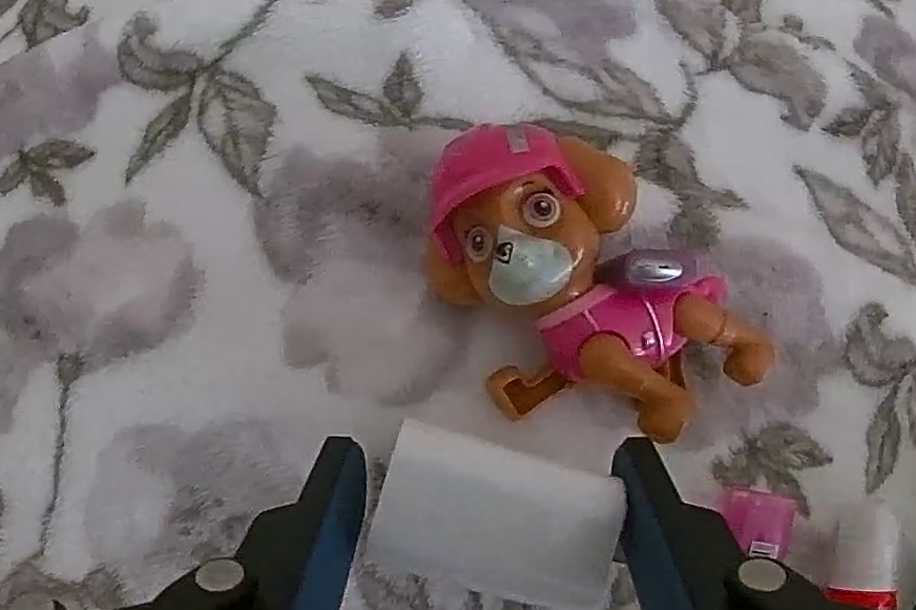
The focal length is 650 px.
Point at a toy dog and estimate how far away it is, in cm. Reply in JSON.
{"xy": [528, 205], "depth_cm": 12.8}
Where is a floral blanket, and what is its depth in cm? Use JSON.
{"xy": [50, 114], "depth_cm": 15.2}
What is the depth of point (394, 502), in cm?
10.2
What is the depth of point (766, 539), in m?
0.14
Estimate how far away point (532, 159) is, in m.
0.12
